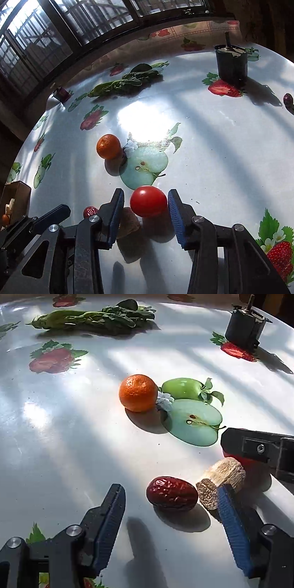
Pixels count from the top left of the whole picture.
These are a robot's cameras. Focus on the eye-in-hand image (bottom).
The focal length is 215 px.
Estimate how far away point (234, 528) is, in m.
0.085
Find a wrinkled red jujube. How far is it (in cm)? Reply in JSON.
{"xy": [171, 492], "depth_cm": 12.7}
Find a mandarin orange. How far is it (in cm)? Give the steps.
Location: (138, 393)
Endpoints: (118, 393), (158, 393)
Span in pixels = 158 - 118 = 40 px
Real span ≈ 3.4 cm
Distance from the camera = focal length * real span / span in pixels = 215 * 3.4 / 40 = 18.3 cm
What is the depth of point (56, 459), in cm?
14.3
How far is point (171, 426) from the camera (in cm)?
18.3
